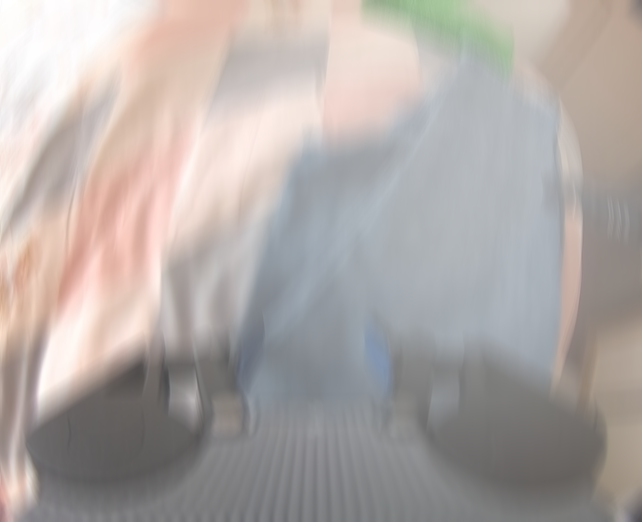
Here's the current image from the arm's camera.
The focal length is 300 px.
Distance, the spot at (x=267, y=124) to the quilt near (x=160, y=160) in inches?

around 4.0 in

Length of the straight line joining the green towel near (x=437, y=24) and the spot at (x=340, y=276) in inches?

around 17.7 in

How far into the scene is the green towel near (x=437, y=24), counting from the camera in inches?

around 13.4 in

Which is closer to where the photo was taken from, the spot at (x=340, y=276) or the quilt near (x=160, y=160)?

the spot at (x=340, y=276)

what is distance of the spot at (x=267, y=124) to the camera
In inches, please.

around 9.6 in

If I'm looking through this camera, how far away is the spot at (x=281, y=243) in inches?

around 7.6 in

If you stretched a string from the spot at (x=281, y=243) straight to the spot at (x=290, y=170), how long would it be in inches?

around 2.3 in

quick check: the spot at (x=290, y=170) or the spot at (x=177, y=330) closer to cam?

the spot at (x=177, y=330)

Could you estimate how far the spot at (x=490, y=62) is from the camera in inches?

around 10.8 in

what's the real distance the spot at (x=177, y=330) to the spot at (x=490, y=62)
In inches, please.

around 17.6 in

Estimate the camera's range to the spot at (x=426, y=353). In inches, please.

around 3.6 in

